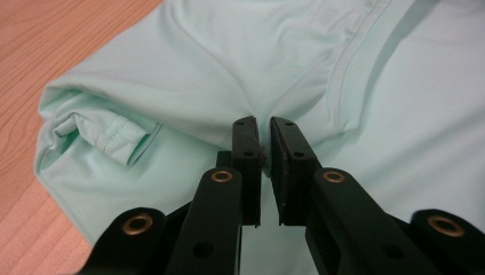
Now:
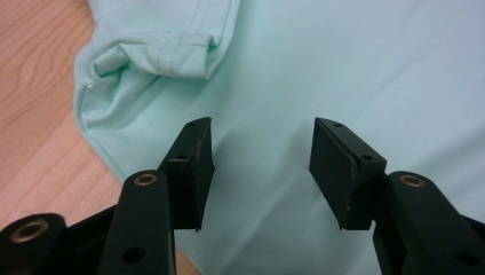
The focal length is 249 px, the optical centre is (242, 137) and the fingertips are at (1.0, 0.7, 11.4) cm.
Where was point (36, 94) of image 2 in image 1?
[9, 160]
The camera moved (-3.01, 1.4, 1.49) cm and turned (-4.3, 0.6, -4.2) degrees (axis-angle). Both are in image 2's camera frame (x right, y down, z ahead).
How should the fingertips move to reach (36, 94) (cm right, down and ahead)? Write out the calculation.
Match in image 1: (9, 160)
Lens distortion: small
With the camera's turn undone = (9, 160) rotated by (4.3, -0.6, 4.2) degrees = (4, 124)
Shift in x = 4 − 36 = -32 px
Pixels from centre = 4 − 242 = -238 px
Depth = (focal length × move right − pixels from centre × move ahead) ÷ shift = (249 × (-3.01) − (-238) × 1.49) ÷ (-32) = (-749.49 − (-354.62)) ÷ (-32) = -394.87 ÷ (-32) = 12.3 cm
Right of the camera = (x − centre x) × depth ÷ focal length = (36 − 242) × 12.3 ÷ 249 = -10.2 cm
Down from the camera = (y − centre y) × depth ÷ focal length = (94 − 137) × 12.3 ÷ 249 = -2.1 cm
Offset = (right, down, depth) − fingertips = (-10.2, -2.1, 12.3) − (1.0, 0.7, 11.4) = (-11.2, -2.8, 0.9) cm
Between the fingers? no
